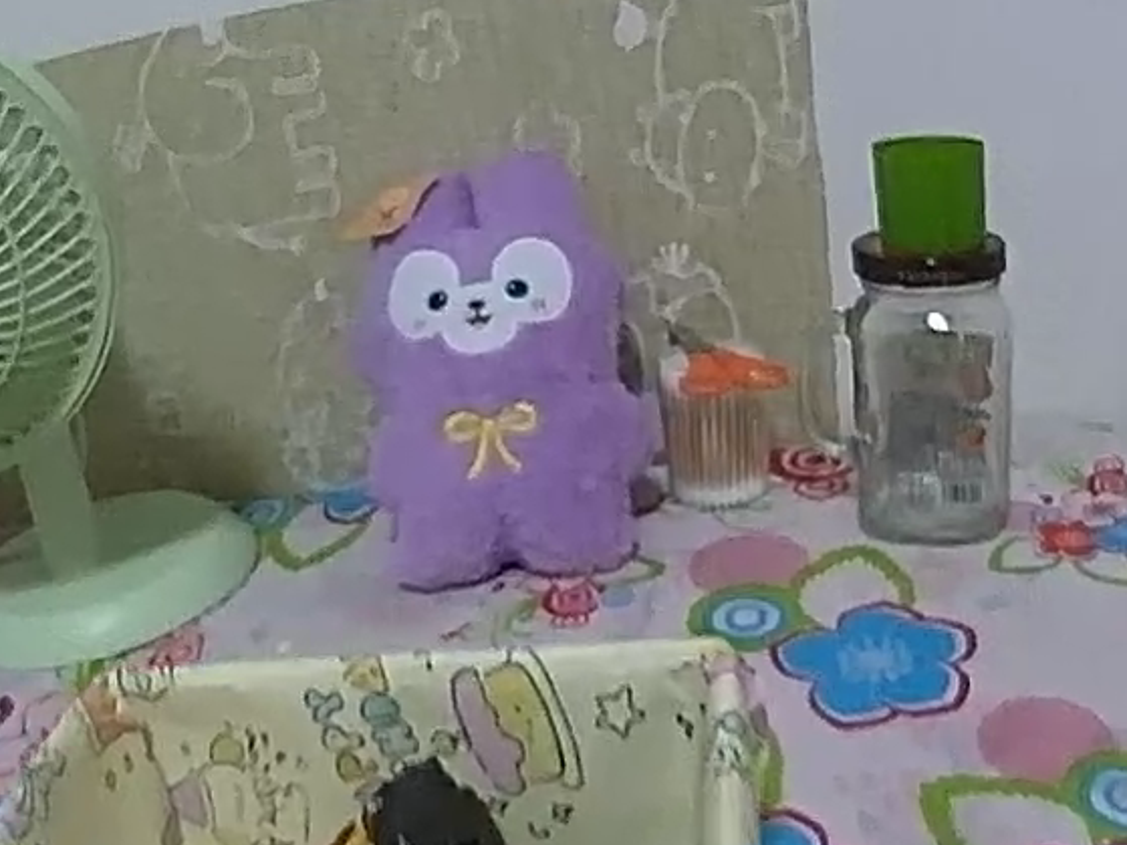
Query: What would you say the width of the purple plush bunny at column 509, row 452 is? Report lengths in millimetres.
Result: 120
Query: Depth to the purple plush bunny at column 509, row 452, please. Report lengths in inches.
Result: 22.6
